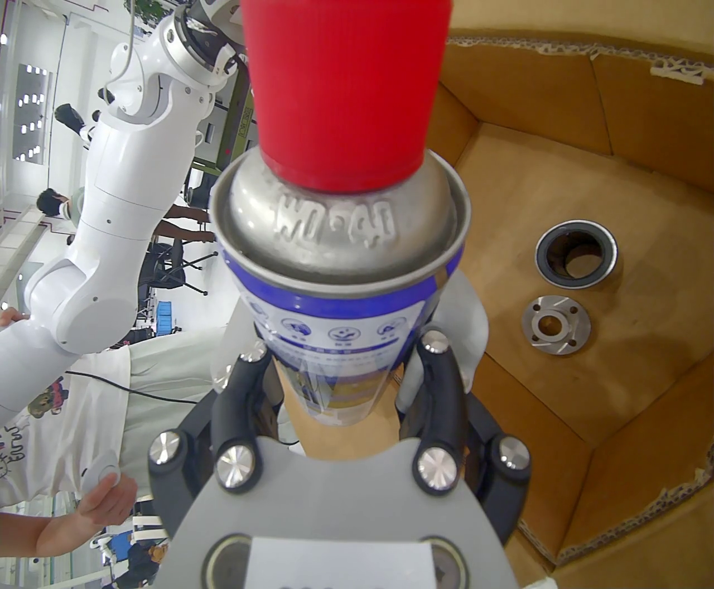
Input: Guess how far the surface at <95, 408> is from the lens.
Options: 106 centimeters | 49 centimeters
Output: 49 centimeters
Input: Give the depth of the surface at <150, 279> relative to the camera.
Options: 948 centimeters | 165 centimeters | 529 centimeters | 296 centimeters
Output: 296 centimeters
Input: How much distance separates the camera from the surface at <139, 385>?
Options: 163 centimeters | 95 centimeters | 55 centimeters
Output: 55 centimeters
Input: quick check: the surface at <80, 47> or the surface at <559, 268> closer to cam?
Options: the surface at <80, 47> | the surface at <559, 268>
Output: the surface at <559, 268>
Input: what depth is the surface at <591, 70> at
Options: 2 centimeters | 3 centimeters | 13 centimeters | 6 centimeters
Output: 13 centimeters
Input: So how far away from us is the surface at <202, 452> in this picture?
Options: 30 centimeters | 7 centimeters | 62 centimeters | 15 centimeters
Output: 7 centimeters
